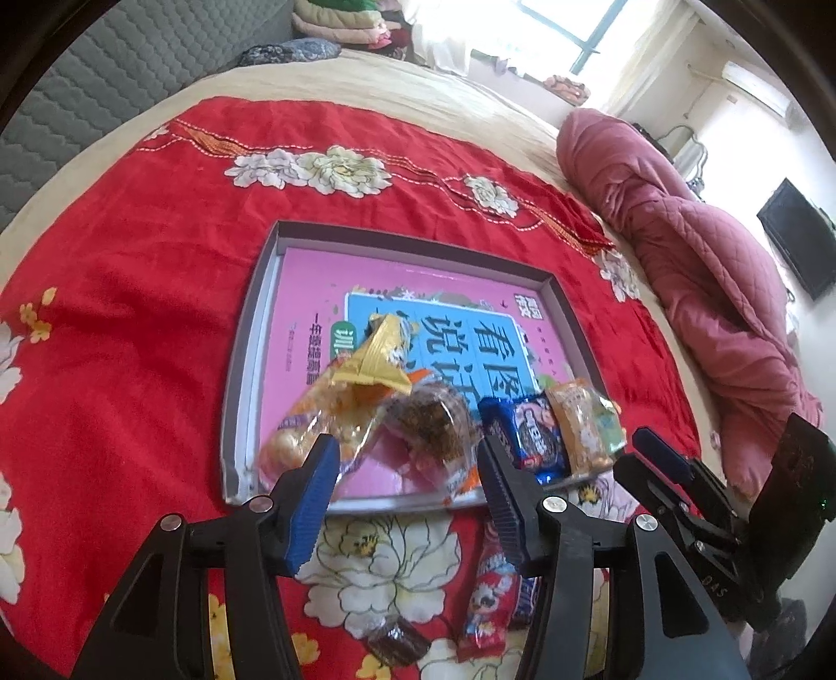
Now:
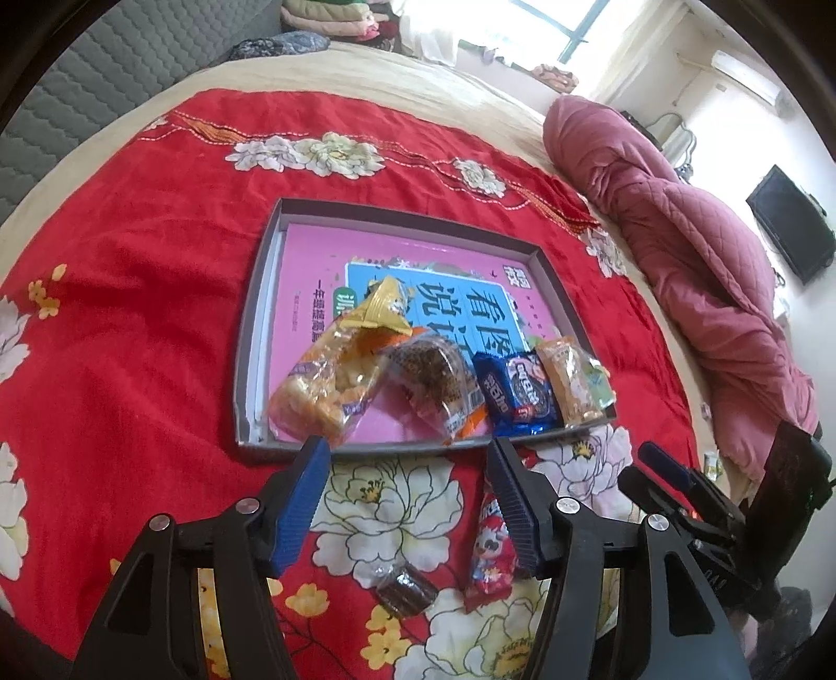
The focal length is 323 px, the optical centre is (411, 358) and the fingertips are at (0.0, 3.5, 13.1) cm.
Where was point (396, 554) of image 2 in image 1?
[390, 606]
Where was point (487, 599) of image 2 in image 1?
[479, 653]
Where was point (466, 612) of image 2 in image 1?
[458, 661]
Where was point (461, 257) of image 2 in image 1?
[470, 286]
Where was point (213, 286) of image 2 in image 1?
[203, 320]
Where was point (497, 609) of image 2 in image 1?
[489, 660]
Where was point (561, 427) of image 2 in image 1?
[568, 476]
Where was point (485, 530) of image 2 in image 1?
[482, 586]
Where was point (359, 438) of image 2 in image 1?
[354, 492]
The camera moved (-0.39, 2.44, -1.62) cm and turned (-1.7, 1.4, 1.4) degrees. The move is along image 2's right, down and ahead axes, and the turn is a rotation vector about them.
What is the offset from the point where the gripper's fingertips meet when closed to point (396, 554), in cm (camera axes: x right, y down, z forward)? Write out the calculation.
Match in image 1: (390, 606)
Lens distortion: too large to triangulate
Estimated depth: about 17.0 cm
Right of the camera: about -0.9 cm
Down from the camera: about 11.9 cm
From the fingertips = (right, down, depth) - fingertips = (-0.9, 11.9, 17.0) - (0.0, 3.5, 13.1) = (-0.9, 8.4, 3.9) cm
If I closed now, would that point be between the fingertips? no
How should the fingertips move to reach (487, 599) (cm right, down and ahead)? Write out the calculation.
Match in image 1: (479, 653)
Lens distortion: too large to triangulate
Estimated depth: about 14.8 cm
Right of the camera: about 4.5 cm
Down from the camera: about 14.2 cm
From the fingertips = (right, down, depth) - fingertips = (4.5, 14.2, 14.8) - (0.0, 3.5, 13.1) = (4.5, 10.7, 1.7) cm
If I closed now, would that point be between the fingertips? no
